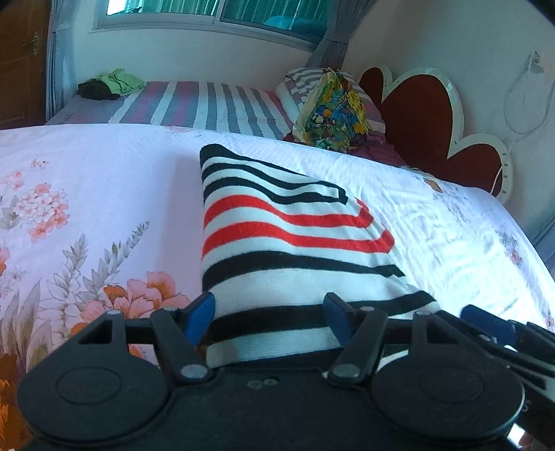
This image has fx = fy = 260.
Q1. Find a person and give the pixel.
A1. This photo doesn't show any person.

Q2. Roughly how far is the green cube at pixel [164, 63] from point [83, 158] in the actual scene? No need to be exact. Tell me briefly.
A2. No green cube in view, so I can't say.

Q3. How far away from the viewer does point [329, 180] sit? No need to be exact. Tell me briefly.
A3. I'd say 423 mm.

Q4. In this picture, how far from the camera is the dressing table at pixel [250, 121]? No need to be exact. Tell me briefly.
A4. This image doesn't seem to have a dressing table in it.

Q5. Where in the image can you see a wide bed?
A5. [87, 180]

